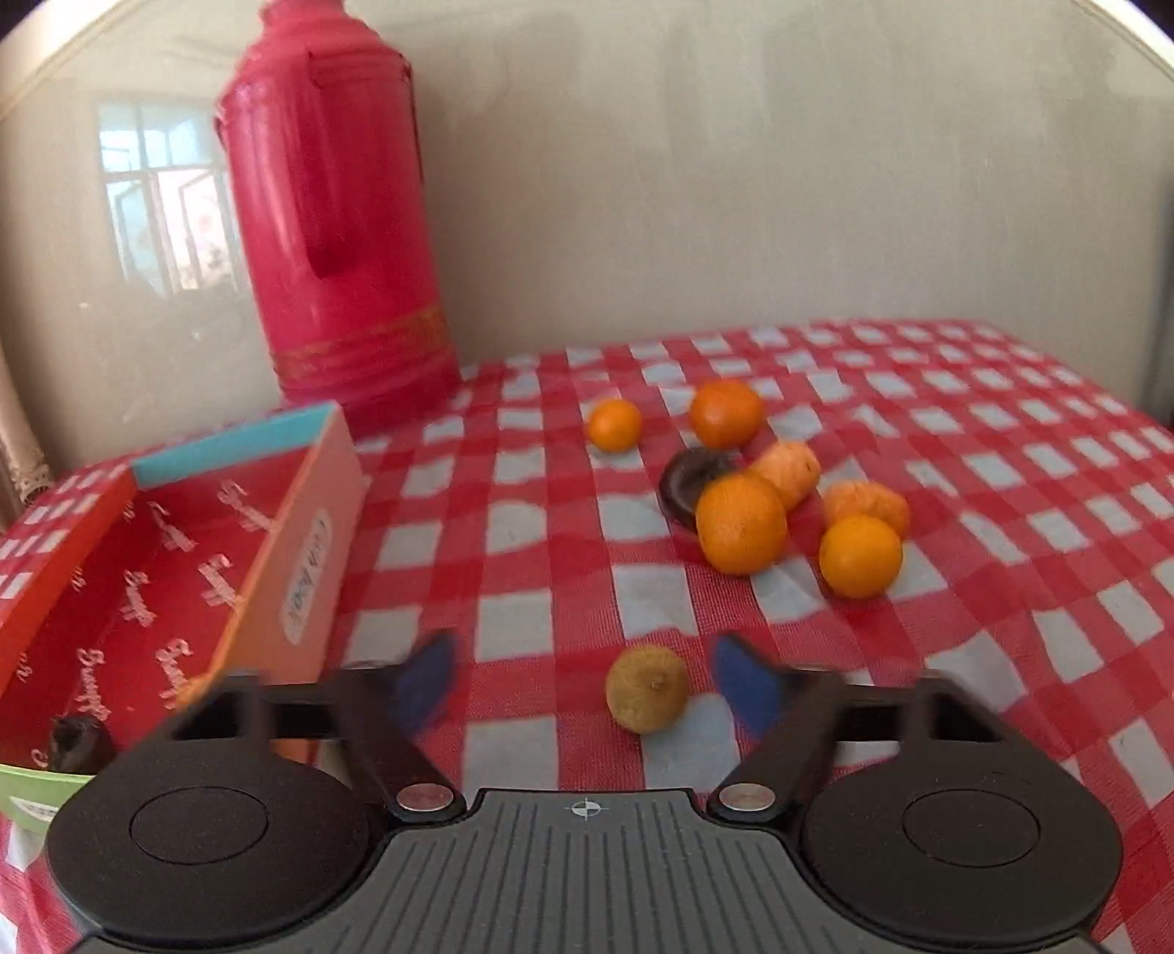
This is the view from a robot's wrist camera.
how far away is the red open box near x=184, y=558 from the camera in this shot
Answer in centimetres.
Somewhere near 26.6 centimetres.
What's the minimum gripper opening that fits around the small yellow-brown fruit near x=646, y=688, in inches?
I'd put it at 1.0 inches.
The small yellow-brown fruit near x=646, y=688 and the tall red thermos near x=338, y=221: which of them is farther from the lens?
The tall red thermos, I'd say.
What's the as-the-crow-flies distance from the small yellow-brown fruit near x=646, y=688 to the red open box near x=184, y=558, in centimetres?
About 28.5 centimetres, straight-line.
